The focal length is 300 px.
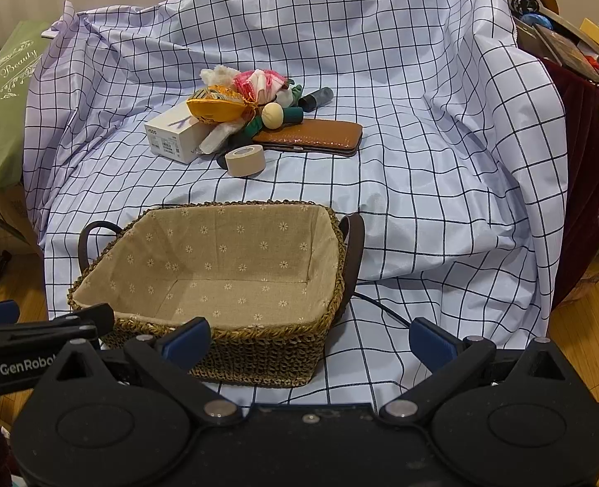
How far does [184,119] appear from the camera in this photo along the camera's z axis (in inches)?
16.22

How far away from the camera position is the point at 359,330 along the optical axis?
0.939ft

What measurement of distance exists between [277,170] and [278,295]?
0.15 metres

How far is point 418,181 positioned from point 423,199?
0.093 ft

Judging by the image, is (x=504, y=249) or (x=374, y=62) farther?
(x=374, y=62)

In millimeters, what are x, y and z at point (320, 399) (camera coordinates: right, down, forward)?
(16, 126, 228)

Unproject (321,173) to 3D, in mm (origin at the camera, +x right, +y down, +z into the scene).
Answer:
(27, -87, 376)

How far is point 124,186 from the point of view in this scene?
405 mm

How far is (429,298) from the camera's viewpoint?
361mm

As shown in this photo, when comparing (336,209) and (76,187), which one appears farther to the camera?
(76,187)

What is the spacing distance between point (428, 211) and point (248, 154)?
8.75 inches

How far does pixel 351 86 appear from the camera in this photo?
56.3 centimetres

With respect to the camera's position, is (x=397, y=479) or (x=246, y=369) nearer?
(x=397, y=479)

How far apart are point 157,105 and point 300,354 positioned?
2.043 feet

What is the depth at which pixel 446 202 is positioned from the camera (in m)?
0.34

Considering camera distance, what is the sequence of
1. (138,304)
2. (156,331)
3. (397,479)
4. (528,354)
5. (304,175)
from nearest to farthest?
(397,479)
(528,354)
(156,331)
(138,304)
(304,175)

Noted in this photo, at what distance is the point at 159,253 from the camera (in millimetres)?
355

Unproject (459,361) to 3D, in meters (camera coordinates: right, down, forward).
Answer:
(0.042, 0.031, 0.070)

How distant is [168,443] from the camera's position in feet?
0.14

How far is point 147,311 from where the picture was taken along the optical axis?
1.033 feet

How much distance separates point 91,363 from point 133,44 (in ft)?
2.36

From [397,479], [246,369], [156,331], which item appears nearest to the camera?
[397,479]

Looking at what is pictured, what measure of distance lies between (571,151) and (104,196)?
2.050 ft
